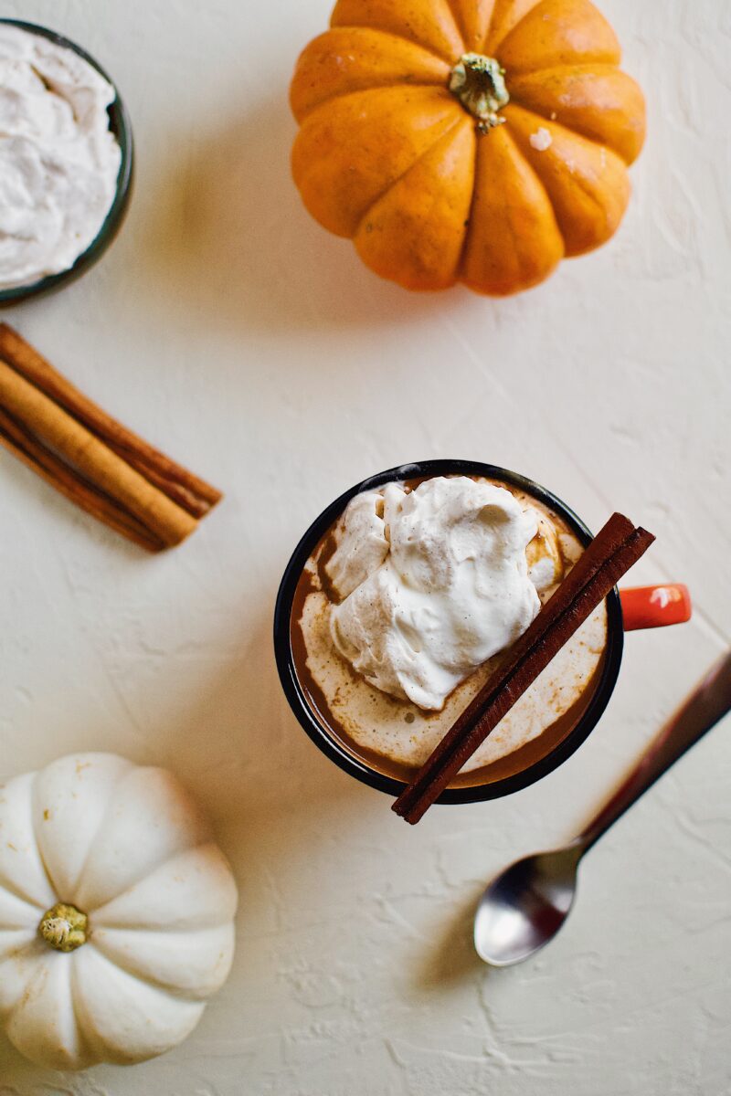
sensor-to-whipped cream swirl @ x=430, y=584 distance: 29.7 centimeters
depth diff the point at x=6, y=227 - the cinnamon stick @ x=528, y=658: 5.4 centimeters
estimated depth of the spoon bowl @ x=526, y=906: 36.6 centimeters
camera-to-hot chocolate distance: 29.7 centimeters
lens-to-point at x=105, y=805 distance: 34.9 centimeters
lens-to-point at x=339, y=268 distance: 37.7 centimeters
